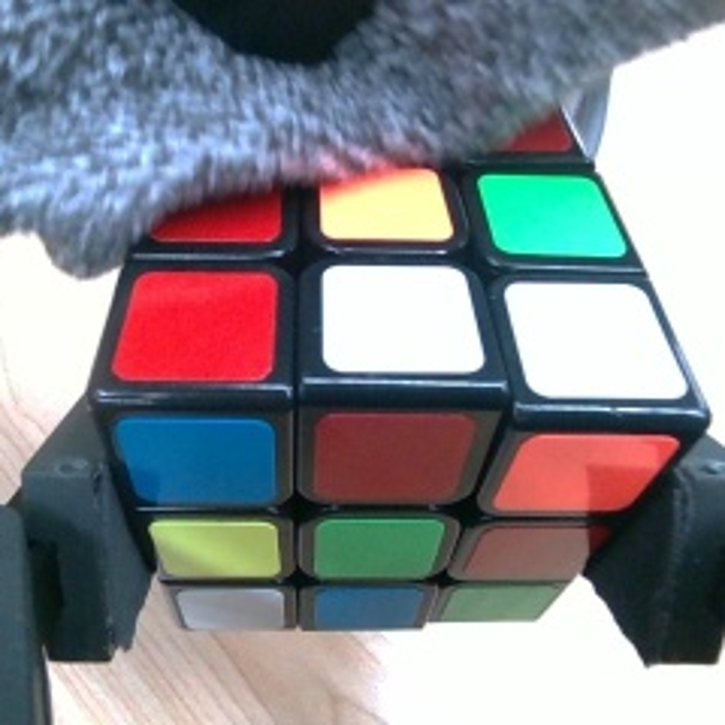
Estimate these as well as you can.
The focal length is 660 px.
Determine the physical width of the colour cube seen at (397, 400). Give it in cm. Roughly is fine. 6 cm
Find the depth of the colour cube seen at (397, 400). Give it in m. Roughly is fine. 0.06 m
